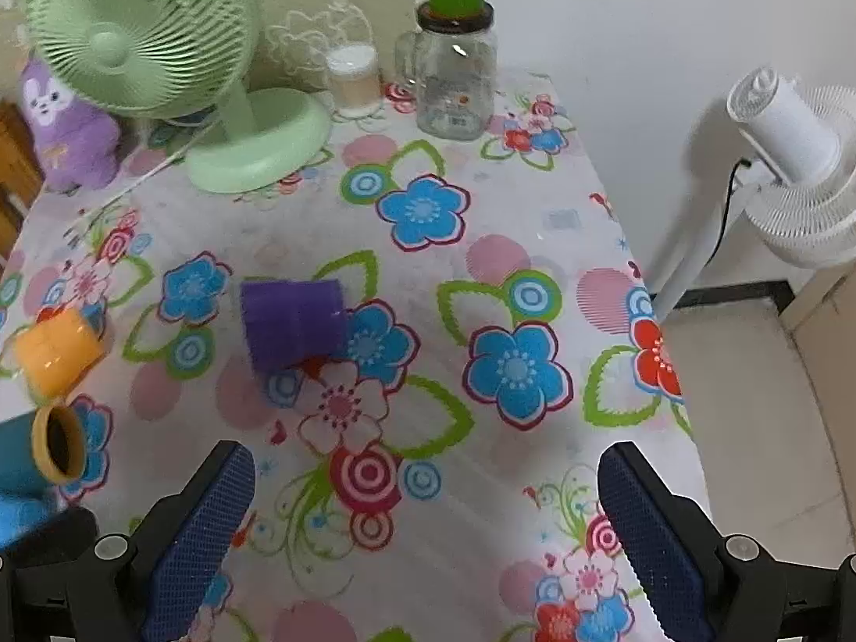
Query: To grasp the purple cup at (293, 322), what opening width is needed?
Result: about 0.070 m
Query: Which of the purple cup at (293, 322) and the white floor fan at (812, 174) is the camera farther from?
Result: the white floor fan
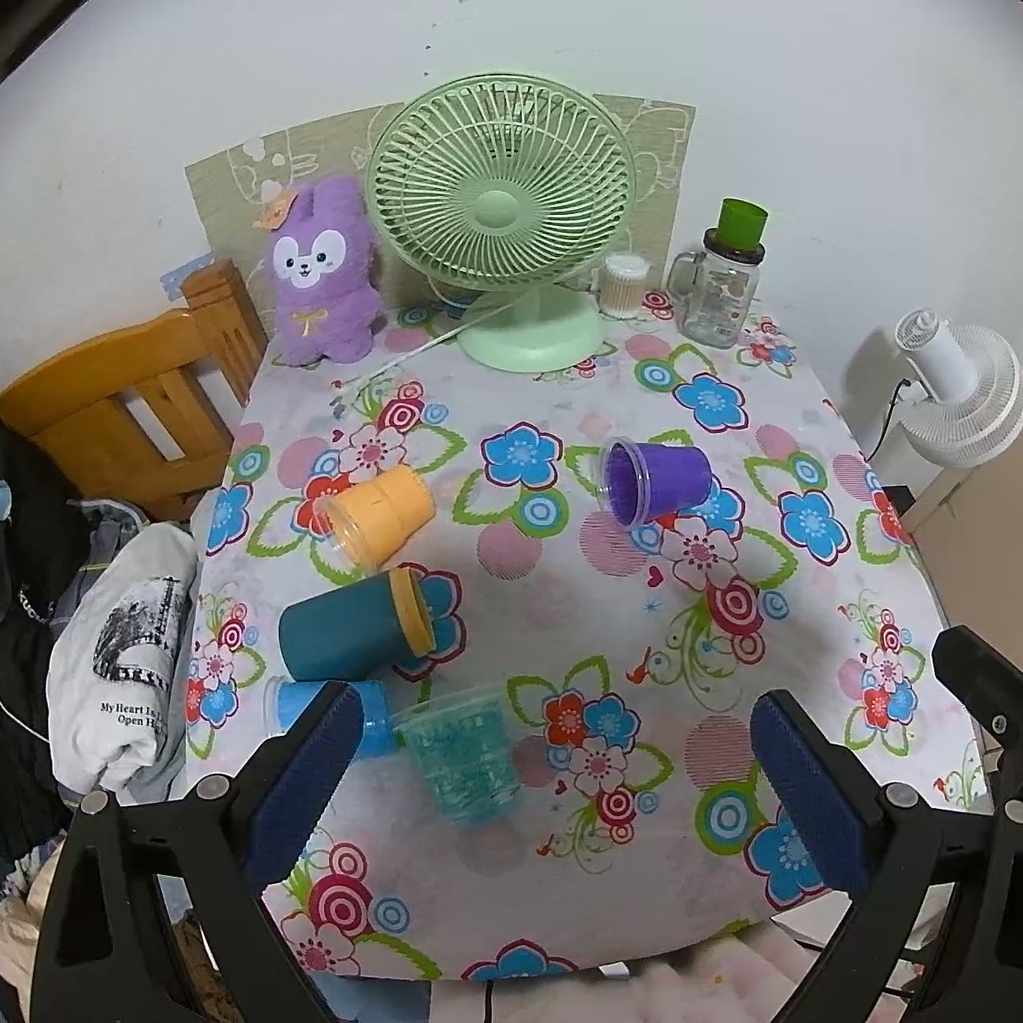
Query: Which of the orange cup at (376, 516) and the purple plush rabbit at (321, 276) is the camera farther from?
Result: the purple plush rabbit
